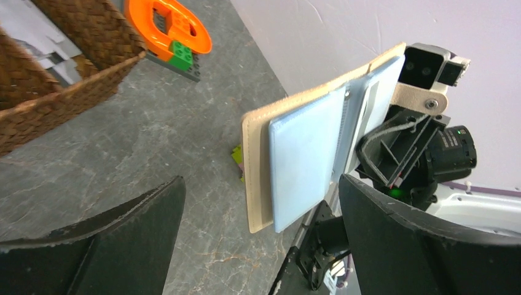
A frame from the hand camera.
quick depth q: does the small coloured brick block at 181,61 need to go farther from the cam or closer to the cam to get to the basket at 39,104?

Closer.

if the fingers only open to 0.02 m, is the small coloured brick block at 181,61 too wide for them?

Yes.

If the robot picked up the basket at 39,104, would it need to carry it left or right to reach the small coloured brick block at 181,61?

Right.

To place the basket at 39,104 at the beige cover at 257,118, which direction across the image would it travel, left or right?

Right.

If the robot picked up the beige cover at 257,118 and set it down at the small coloured brick block at 181,61, would the object move farther from the camera or closer to the camera?

Farther.

